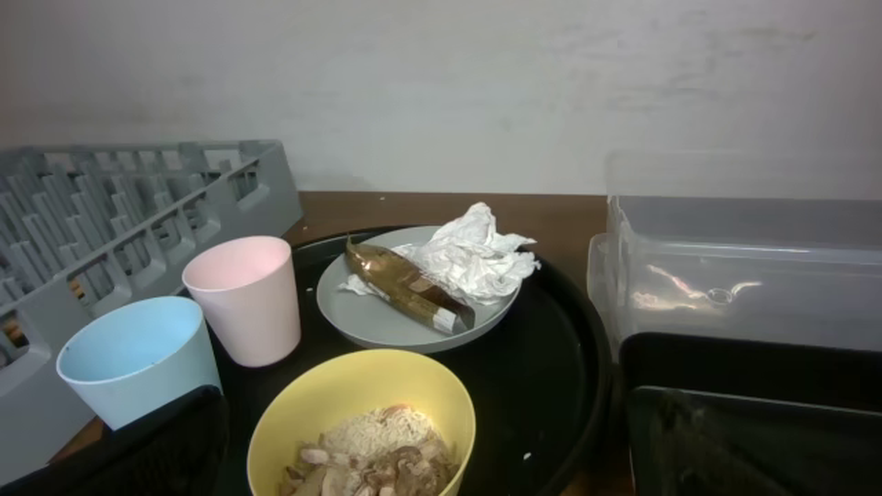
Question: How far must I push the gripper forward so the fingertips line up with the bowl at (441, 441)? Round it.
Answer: 13 cm.

